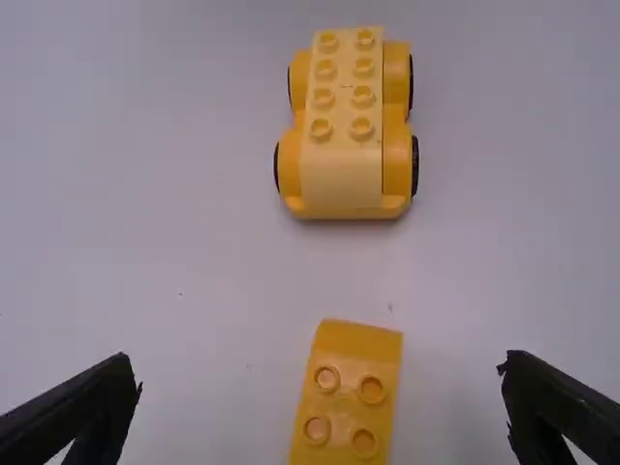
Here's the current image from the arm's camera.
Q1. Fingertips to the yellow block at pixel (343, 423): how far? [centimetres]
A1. ~3.9 centimetres

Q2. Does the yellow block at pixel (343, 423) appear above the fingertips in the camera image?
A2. No

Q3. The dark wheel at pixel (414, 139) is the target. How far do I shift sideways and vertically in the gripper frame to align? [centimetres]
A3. Right 3.9 centimetres, up 4.0 centimetres

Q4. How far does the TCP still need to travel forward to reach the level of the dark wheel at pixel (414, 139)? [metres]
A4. ~0.086 metres

